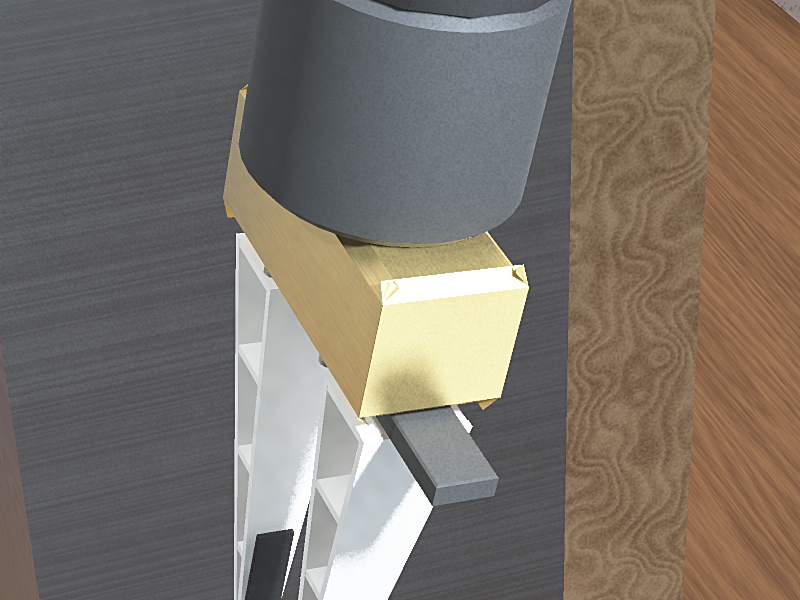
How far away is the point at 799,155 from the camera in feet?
8.024

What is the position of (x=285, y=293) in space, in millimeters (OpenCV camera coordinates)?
(-26, -1, 494)

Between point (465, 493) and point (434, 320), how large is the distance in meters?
0.037

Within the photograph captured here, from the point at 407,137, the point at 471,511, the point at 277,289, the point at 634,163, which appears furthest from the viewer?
the point at 634,163

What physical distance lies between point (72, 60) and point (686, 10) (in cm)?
65.9

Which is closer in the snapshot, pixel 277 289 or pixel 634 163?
pixel 277 289

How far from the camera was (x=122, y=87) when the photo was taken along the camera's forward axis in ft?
3.089

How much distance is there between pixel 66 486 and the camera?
1.038 meters

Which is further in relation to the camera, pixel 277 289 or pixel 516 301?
pixel 277 289

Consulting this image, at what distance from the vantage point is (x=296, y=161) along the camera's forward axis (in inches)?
17.76

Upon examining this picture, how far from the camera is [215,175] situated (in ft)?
3.212

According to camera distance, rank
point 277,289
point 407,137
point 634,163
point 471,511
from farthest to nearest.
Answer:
point 634,163
point 471,511
point 277,289
point 407,137

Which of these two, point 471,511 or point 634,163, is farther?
point 634,163

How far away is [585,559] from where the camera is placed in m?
1.719

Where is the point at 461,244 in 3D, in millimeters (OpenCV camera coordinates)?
(13, -12, 464)

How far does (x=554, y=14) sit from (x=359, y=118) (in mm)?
44

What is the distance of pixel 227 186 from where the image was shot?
519 millimetres

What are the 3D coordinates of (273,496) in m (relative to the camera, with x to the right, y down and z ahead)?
(-0.032, 0.050, 0.556)

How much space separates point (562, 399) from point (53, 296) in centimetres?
27.7

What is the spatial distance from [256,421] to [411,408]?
0.079m

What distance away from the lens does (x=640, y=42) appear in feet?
4.885

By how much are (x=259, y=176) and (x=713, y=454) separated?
1.562 m

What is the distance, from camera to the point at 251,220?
508 mm
